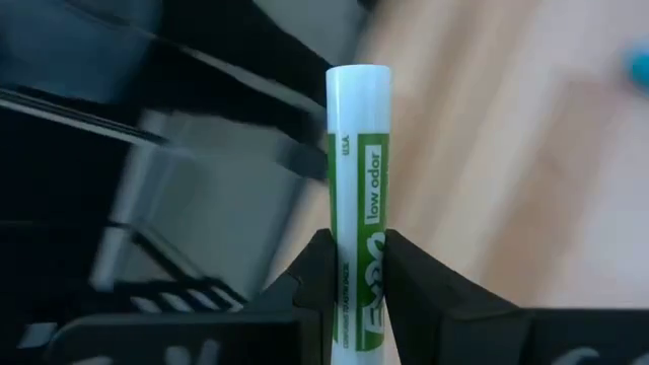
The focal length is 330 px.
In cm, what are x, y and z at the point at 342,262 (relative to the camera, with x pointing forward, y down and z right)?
(9.0, 2.1, 0.4)

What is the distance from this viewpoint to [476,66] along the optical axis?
0.222 m

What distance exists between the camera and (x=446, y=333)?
0.187 feet

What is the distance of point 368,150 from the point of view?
0.085m

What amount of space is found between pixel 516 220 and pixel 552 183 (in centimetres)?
2.9

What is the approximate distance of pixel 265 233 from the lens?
29.5cm

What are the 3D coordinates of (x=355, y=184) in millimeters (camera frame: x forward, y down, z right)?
(87, 0, 8)

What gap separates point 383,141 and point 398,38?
20.0 cm

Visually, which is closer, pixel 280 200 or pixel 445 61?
pixel 445 61

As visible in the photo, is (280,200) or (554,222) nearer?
(554,222)

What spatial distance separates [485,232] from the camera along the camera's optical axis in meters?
0.204

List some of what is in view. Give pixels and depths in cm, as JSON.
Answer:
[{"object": "green marker", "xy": [357, 193], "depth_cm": 8.7}]

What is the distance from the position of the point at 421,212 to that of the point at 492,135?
0.067m

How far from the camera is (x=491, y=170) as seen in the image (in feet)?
0.682

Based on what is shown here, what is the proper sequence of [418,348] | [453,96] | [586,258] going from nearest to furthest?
[418,348] < [586,258] < [453,96]

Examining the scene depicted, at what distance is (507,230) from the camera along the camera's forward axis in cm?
19.9

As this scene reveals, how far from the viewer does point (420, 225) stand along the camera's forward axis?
22.4 cm

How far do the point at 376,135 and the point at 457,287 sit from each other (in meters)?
0.040
